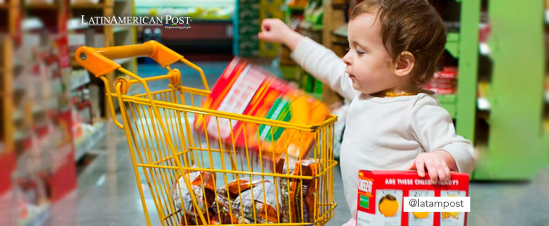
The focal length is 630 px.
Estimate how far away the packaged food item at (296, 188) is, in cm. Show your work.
Edge pixels: (300, 160), (296, 222)
True size ~ 14.1 cm
Size in pixels = sqrt((300 - 296)**2 + (222 - 160)**2) = 62 px
Distance from the camera = focal length * true size / size in pixels = 630 * 14.1 / 62 = 143.3 cm
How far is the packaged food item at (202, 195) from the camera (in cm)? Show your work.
Edge pixels: (193, 171), (193, 224)
True size ~ 12.6 cm
Size in pixels = 224 - 171 = 53 px
Distance from the camera = focal length * true size / size in pixels = 630 * 12.6 / 53 = 149.8 cm
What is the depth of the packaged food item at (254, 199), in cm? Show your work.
Edge pixels: (232, 203), (276, 203)
True size ~ 10.2 cm
Size in pixels = 276 - 232 = 44 px
Distance from the camera = focal length * true size / size in pixels = 630 * 10.2 / 44 = 146.0 cm
